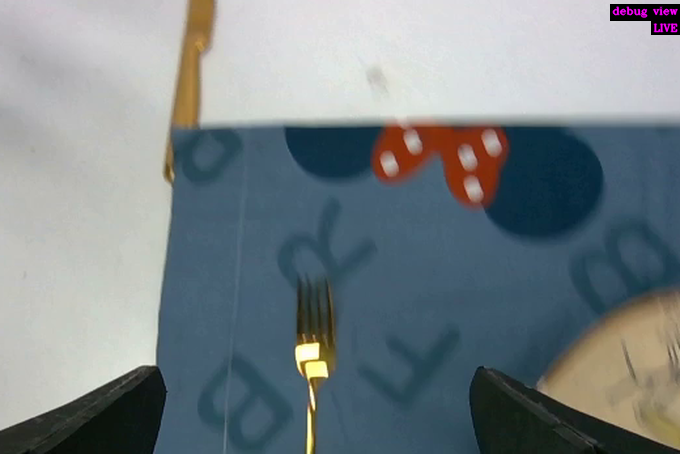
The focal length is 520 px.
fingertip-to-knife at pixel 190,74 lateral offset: Left: 0.087 m.
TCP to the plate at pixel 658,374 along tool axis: 0.069 m.
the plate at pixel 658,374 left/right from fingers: Right: 0.182 m.
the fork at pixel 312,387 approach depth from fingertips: 0.083 m.
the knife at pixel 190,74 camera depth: 0.354 m.
